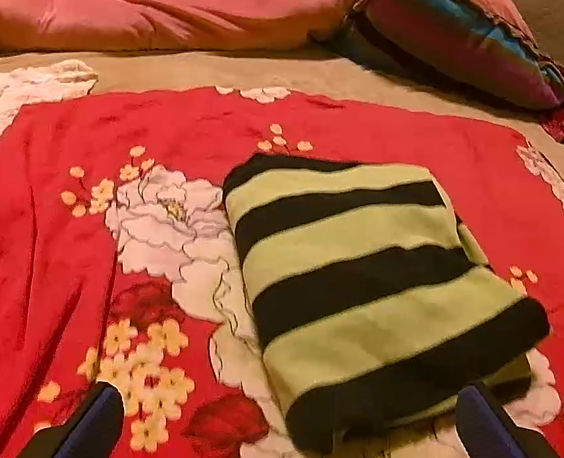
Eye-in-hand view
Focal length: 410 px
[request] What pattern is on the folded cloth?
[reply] Wide stripes
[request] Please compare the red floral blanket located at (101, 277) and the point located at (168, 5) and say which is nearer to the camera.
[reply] red floral blanket
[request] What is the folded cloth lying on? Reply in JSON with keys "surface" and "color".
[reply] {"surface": "blanket", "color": "red"}
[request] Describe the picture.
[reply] A folded green-and-black striped cloth lies on a red floral blanket, with pink and multicolored cushions behind it and two dark gripper tips at the bottom edge.
